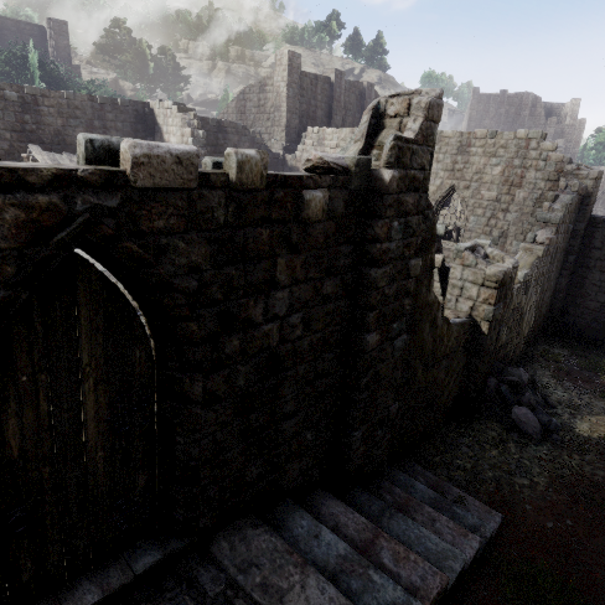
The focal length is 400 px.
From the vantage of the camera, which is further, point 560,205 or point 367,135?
point 560,205

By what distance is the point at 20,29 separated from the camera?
39773 mm

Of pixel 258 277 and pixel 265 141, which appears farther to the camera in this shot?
pixel 265 141

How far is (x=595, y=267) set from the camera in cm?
1712

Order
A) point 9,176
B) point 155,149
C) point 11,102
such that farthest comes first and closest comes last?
point 11,102
point 155,149
point 9,176

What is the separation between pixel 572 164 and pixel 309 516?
1827 centimetres

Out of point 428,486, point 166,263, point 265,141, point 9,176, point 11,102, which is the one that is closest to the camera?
point 9,176

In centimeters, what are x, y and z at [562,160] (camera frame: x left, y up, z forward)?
(-1150, 631, 1630)

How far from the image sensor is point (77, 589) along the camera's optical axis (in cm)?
472

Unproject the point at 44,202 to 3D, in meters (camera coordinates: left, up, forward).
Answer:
(1.86, 0.74, 2.98)

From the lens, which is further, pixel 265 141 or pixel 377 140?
pixel 265 141

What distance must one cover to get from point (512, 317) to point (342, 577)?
1091cm

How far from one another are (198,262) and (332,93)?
31.0 meters

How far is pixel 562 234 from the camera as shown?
1530 centimetres

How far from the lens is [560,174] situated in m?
16.4

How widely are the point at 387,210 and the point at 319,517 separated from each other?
4891 mm

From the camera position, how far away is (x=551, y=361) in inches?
598

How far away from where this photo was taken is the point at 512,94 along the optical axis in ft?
223

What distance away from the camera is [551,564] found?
278 inches

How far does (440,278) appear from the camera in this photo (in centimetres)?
1154

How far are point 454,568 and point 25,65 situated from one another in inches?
1463

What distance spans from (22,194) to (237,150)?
5.94 feet

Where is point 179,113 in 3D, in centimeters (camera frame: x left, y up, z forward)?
(606, 951, 1969)
